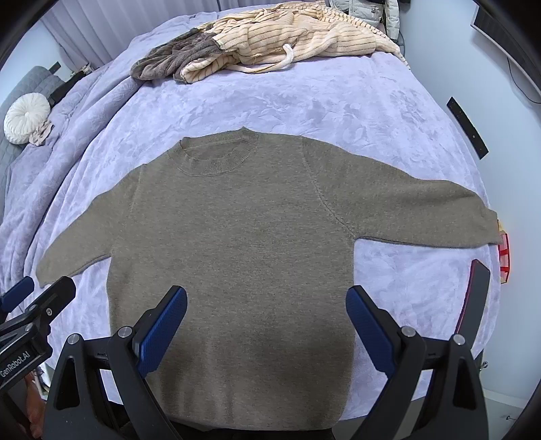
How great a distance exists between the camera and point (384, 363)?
61 mm

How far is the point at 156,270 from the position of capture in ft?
0.967

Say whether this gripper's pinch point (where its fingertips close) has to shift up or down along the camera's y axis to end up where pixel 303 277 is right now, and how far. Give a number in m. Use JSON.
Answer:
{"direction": "down", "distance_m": 0.027}

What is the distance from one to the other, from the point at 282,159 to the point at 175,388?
0.409 meters

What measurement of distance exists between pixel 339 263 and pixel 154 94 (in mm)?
645

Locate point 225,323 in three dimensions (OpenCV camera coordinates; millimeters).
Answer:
(-54, 126, 257)

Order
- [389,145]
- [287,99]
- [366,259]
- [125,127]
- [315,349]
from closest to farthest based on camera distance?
[315,349] → [366,259] → [389,145] → [287,99] → [125,127]

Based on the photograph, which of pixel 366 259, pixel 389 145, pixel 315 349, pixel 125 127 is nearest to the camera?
pixel 315 349

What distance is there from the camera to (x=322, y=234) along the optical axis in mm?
286

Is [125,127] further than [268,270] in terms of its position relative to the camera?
Yes

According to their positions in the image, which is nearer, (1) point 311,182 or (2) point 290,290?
(2) point 290,290

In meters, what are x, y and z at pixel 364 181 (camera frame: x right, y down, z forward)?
(0.157, -0.077, 0.296)

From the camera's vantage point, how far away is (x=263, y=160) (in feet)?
1.100

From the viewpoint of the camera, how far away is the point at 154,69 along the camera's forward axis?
1.356 ft

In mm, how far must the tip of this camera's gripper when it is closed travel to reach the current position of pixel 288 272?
150

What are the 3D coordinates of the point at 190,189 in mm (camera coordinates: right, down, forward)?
(-128, -70, 336)

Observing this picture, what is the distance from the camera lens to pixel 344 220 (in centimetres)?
28.6

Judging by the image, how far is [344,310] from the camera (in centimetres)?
24.6

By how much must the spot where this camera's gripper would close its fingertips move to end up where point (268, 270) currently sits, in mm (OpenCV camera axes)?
(3, 18, 149)

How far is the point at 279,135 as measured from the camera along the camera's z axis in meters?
0.341

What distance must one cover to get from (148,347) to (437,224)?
1.243ft

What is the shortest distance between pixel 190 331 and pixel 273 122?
1.242 ft

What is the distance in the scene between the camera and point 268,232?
29.8 centimetres

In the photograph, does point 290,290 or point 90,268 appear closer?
point 290,290

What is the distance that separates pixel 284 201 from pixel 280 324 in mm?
177

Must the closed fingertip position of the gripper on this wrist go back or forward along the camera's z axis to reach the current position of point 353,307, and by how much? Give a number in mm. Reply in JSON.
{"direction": "back", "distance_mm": 27}

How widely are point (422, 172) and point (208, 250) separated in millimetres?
390
